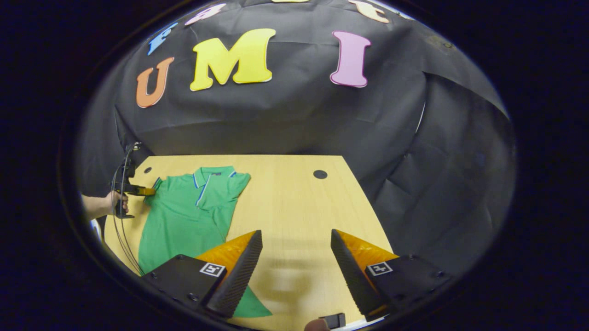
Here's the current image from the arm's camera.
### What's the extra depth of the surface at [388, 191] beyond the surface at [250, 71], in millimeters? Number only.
374

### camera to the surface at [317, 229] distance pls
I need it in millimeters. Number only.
365

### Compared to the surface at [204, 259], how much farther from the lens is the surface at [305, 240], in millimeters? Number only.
263

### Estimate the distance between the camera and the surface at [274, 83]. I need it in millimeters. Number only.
458

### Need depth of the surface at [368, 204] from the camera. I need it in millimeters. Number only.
440

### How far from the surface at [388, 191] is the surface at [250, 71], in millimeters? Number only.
1025

